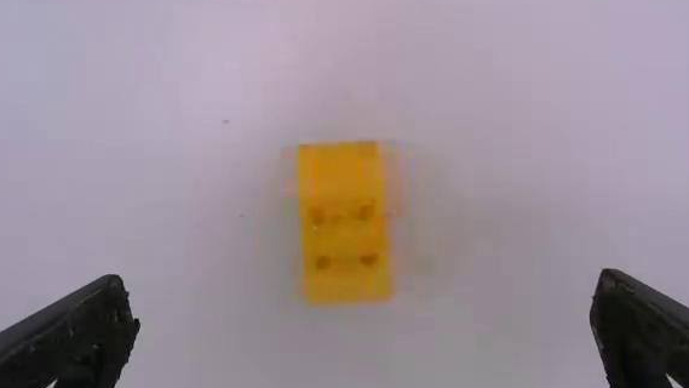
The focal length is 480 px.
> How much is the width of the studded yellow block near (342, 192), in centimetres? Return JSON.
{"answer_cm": 3.0}
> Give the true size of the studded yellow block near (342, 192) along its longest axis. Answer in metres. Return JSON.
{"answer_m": 0.059}
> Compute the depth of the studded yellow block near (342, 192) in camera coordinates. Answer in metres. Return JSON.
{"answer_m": 0.168}
